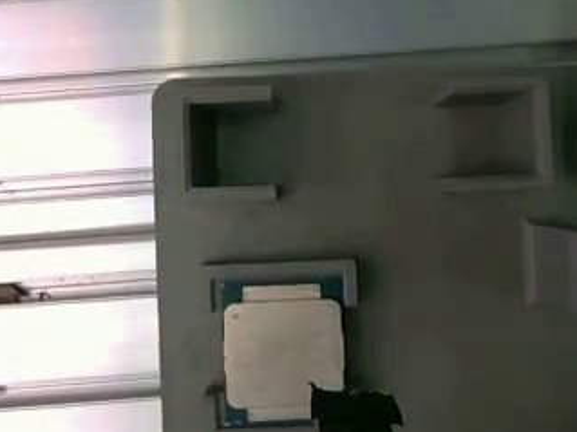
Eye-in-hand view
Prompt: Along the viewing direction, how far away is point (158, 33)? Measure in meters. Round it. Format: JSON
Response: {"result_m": 0.28}

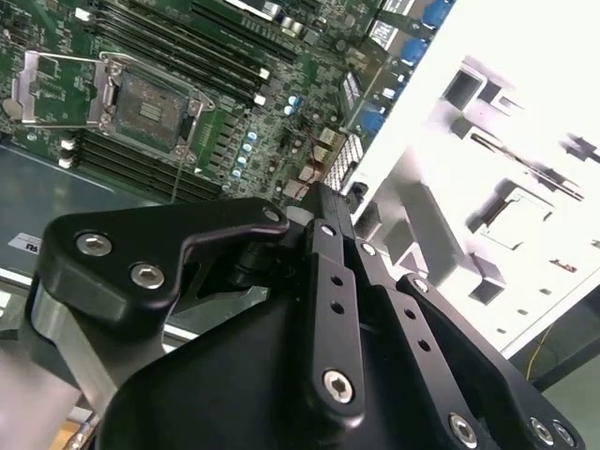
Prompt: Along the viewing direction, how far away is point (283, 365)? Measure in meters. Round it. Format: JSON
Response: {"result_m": 0.07}

